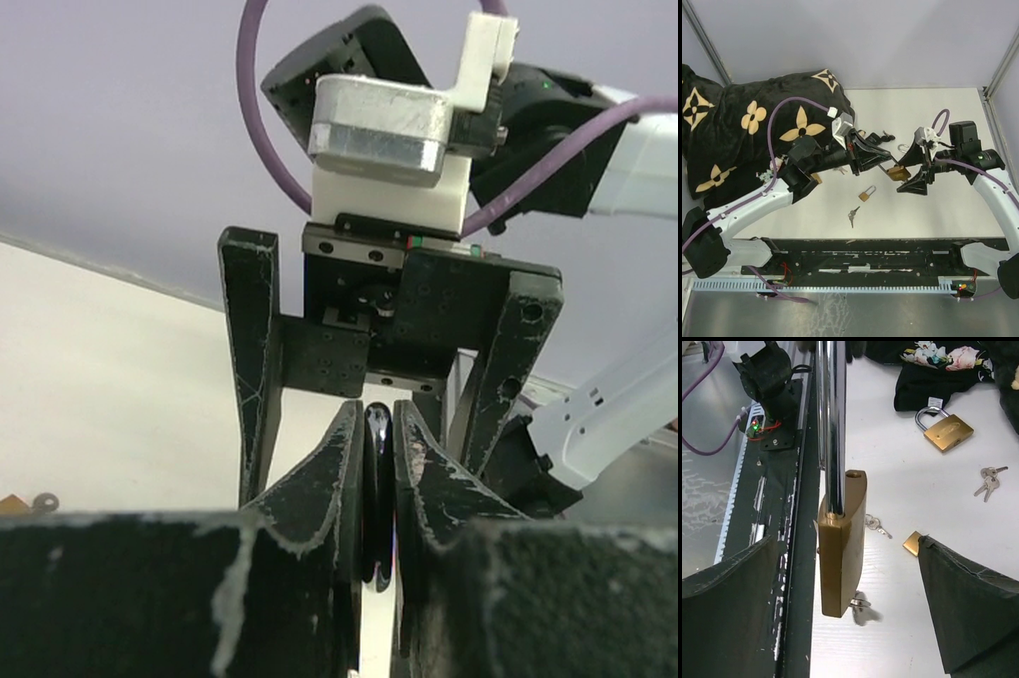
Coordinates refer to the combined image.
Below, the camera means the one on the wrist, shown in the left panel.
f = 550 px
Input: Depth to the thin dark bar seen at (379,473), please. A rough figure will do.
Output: 12 cm
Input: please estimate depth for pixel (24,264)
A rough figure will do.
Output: 69 cm
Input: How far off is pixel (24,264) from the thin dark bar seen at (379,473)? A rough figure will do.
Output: 70 cm
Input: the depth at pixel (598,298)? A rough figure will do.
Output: 71 cm
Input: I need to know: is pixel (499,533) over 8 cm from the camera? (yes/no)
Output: No
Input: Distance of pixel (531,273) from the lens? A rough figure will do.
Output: 20 cm
